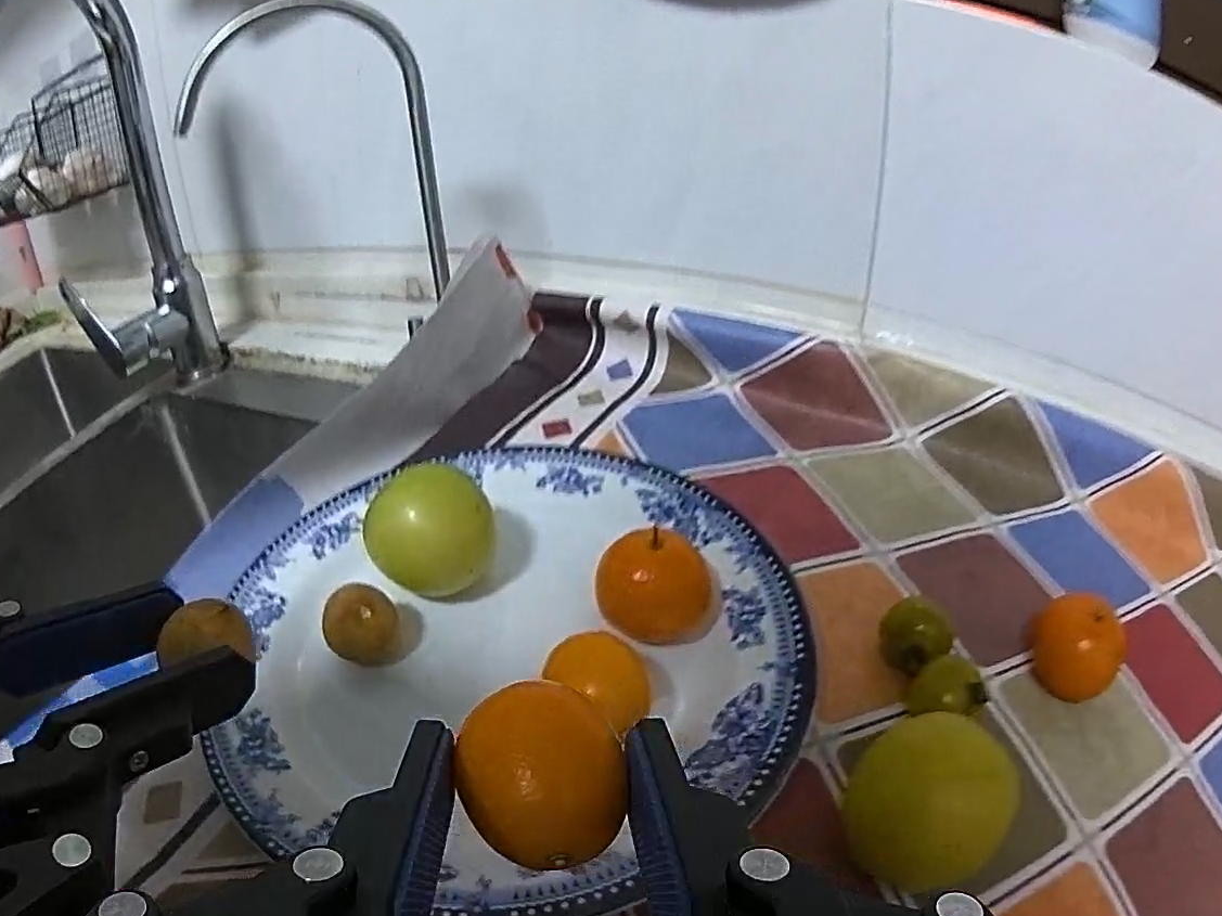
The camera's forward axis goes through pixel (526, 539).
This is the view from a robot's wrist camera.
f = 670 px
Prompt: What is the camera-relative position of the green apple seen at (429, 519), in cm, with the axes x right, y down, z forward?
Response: (-3.8, -1.4, 23.4)

